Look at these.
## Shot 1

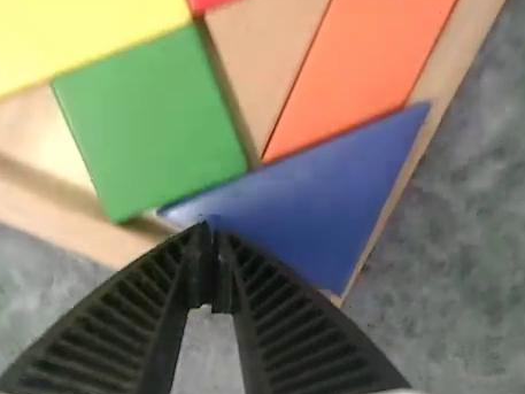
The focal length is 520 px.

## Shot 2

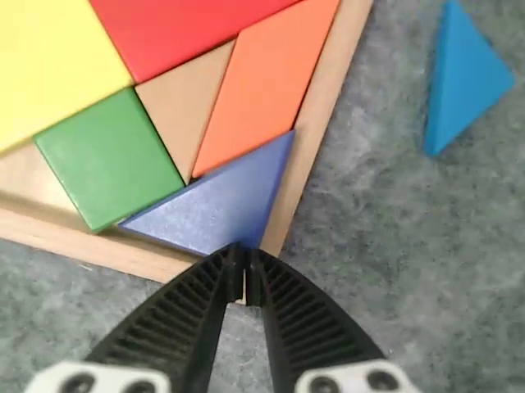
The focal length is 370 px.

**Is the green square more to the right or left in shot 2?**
Left

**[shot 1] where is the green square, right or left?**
Left

